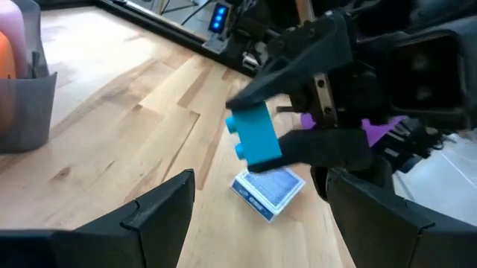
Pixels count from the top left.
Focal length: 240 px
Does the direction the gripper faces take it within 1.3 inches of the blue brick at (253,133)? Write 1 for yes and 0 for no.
1

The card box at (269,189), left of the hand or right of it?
Right.

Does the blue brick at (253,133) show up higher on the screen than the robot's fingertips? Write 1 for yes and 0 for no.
1.

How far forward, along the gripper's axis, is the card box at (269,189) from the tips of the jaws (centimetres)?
16.1 centimetres.

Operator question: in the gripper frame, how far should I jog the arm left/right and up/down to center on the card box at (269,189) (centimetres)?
Right: 2.5 centimetres, then down: 10.8 centimetres.

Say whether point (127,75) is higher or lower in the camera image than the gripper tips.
Higher.

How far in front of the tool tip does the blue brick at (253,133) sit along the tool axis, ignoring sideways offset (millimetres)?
21 millimetres.

